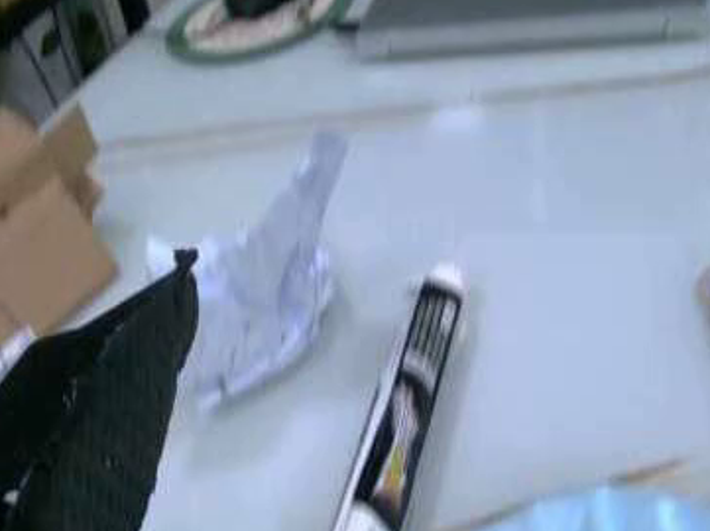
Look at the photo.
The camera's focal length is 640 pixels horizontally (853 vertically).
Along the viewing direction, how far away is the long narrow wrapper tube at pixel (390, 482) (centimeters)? 26.0
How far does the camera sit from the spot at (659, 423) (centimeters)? 27.7
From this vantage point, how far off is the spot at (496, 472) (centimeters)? 28.0
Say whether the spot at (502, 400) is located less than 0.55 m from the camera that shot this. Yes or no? yes
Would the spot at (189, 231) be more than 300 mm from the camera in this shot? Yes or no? yes
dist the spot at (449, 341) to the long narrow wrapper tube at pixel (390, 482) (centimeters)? 7.5
